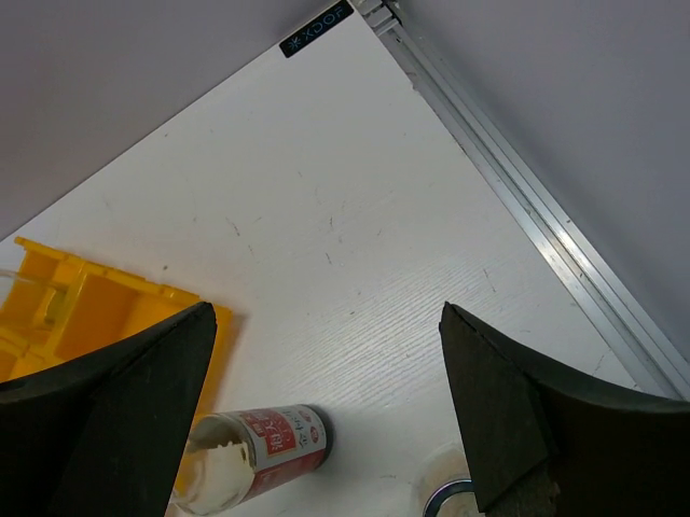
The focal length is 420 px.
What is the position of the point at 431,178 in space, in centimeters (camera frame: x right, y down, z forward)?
(9.4, -9.5, 46.0)

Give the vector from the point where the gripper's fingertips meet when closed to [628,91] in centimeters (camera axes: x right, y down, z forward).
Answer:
(18.7, -12.8, 11.8)

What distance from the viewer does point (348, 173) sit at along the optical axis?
49.6 cm

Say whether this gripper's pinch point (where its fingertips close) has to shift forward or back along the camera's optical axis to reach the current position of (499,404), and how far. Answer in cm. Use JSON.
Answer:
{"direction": "back", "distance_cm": 5.6}

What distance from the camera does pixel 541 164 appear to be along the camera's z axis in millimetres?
441

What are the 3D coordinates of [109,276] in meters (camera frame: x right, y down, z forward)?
(-0.266, 0.013, 0.472)

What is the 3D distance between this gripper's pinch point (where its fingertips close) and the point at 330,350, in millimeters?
307

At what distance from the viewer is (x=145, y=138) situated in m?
0.625

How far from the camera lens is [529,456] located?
0.078m

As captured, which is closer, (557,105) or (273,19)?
(557,105)

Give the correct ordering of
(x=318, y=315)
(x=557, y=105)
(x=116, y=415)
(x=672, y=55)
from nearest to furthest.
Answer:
(x=116, y=415), (x=672, y=55), (x=557, y=105), (x=318, y=315)

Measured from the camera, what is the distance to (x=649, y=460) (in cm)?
5.2

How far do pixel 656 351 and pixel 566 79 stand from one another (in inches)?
9.82

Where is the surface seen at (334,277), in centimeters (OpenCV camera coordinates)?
(-1.2, 1.4, 46.8)

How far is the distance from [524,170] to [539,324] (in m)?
0.173

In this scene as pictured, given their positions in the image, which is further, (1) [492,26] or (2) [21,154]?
(2) [21,154]

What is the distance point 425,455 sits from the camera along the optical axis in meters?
0.390

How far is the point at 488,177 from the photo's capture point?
0.445 meters

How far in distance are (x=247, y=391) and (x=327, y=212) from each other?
8.68 inches

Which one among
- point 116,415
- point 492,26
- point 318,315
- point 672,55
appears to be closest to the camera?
point 116,415

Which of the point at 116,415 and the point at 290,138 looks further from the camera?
the point at 290,138

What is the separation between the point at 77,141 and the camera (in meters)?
0.585

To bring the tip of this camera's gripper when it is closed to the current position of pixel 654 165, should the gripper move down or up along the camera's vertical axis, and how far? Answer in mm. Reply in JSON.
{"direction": "up", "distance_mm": 84}

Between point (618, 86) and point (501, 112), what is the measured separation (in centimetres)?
19.5

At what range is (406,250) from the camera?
44.8cm

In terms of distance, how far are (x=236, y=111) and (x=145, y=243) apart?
0.221 metres

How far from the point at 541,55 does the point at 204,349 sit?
13.39 inches
